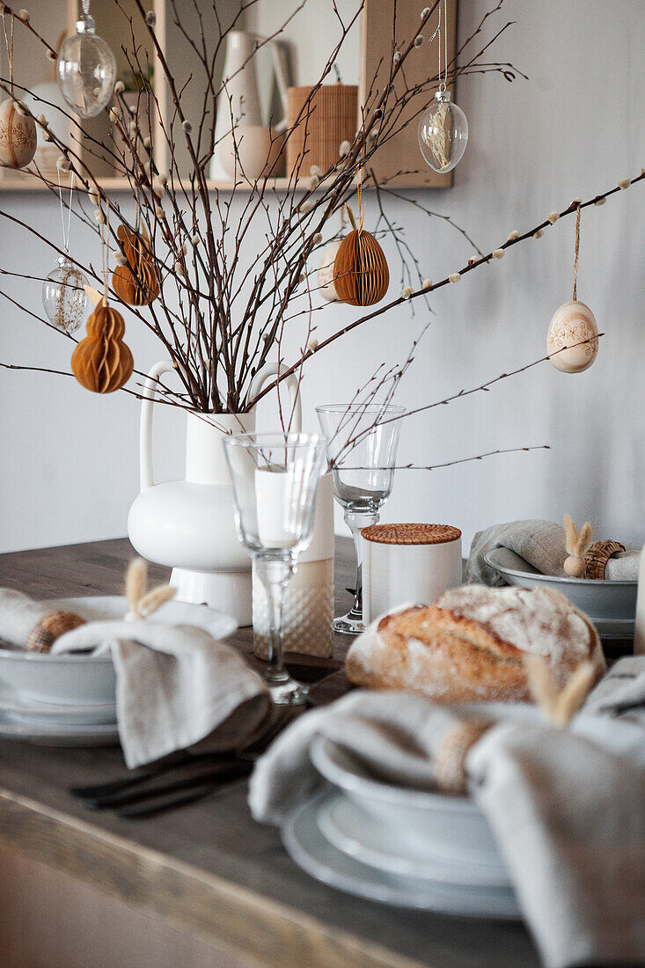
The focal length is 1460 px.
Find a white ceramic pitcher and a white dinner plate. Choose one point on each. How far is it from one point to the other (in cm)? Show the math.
White ceramic pitcher: at (198, 505), depth ≈ 134.1 cm
White dinner plate: at (384, 882), depth ≈ 84.3 cm
Gap across the image ≈ 25.9 cm
Depth gap = 134.1 − 84.3 = 49.8 cm
Straight-line distance = √(gap across the image² + depth gap²) = √(25.9² + 49.8²) = 56.1 cm
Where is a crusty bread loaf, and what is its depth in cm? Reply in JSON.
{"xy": [474, 645], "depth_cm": 107.9}
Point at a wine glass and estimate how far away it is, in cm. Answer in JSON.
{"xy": [276, 524], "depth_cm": 109.3}
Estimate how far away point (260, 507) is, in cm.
109.5
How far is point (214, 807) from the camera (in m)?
0.961
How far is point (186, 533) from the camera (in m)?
1.330
